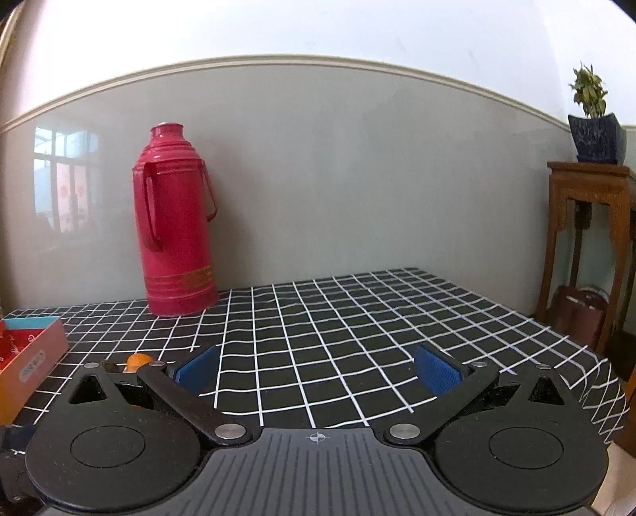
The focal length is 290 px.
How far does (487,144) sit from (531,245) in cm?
40.9

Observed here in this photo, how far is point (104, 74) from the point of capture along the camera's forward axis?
1.505 ft

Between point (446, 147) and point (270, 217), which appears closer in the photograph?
point (270, 217)

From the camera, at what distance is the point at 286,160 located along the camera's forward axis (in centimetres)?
62.2

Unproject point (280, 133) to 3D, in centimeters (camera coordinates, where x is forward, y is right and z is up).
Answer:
(60.5, -8.2, 31.4)

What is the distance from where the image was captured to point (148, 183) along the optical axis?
1.395ft

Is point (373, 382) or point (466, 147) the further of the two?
point (466, 147)

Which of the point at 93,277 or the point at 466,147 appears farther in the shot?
the point at 466,147

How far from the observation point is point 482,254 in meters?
0.81

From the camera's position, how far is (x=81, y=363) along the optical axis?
1.044 ft

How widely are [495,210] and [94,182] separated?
110.1 centimetres

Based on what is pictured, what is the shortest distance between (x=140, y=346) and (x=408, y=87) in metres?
0.83

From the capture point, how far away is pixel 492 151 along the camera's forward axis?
29.36 inches

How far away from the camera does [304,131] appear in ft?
2.02

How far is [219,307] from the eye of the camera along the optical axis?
1.738 ft

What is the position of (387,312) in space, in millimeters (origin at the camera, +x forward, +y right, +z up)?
(483, 115, -62)

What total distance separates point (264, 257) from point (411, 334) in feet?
1.24
